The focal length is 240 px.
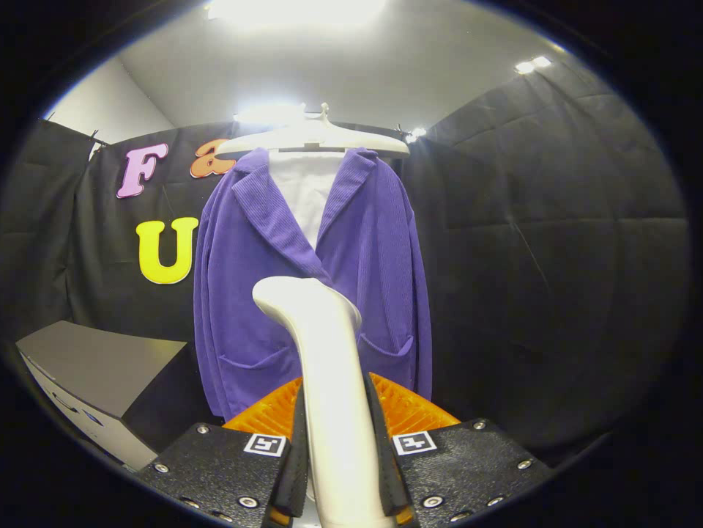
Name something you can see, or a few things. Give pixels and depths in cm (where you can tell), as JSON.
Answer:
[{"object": "white hanger", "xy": [313, 136]}, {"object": "purple jacket", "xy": [273, 257], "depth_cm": 34.4}, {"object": "garment steamer", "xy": [321, 352], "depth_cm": 11.9}]

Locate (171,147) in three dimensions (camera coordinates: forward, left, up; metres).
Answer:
(0.750, 0.820, 0.639)

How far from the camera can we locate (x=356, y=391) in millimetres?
101

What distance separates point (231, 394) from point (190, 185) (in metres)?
0.93

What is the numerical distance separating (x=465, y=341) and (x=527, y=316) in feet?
0.88

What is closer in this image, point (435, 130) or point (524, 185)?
point (524, 185)

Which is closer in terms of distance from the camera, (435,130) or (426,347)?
(426,347)

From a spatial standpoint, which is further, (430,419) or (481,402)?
(481,402)

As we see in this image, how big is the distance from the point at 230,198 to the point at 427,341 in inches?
16.93

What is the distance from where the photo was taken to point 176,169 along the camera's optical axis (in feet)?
2.53

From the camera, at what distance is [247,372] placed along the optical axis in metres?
0.33

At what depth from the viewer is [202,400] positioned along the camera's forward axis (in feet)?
1.25

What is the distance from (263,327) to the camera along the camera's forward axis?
34.2 cm

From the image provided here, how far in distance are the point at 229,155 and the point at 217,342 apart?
1.295 ft

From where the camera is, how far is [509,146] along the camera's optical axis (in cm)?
53.6

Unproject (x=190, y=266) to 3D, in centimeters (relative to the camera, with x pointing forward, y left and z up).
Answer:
(79.8, 63.3, -0.5)

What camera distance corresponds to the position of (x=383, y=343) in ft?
1.17

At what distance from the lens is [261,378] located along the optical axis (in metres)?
0.33
